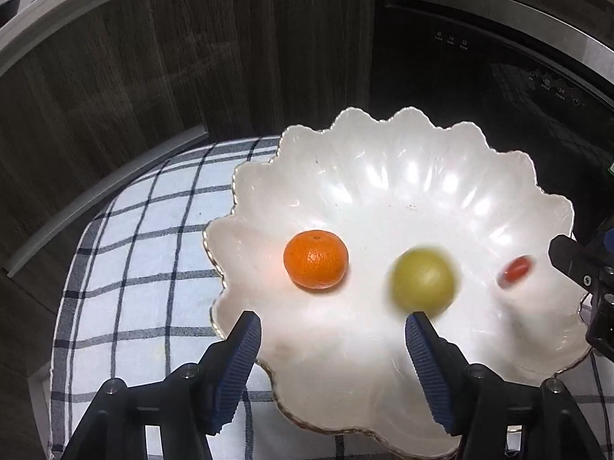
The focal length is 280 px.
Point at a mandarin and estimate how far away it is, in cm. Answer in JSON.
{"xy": [314, 258], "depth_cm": 18.8}
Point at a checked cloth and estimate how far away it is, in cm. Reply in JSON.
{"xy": [142, 287], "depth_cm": 21.3}
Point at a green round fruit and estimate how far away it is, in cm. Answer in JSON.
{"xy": [423, 283], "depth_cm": 16.8}
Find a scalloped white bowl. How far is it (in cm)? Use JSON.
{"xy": [398, 184], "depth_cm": 26.7}
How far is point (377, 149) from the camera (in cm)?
26.0
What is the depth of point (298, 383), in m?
0.137
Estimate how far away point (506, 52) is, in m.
0.307
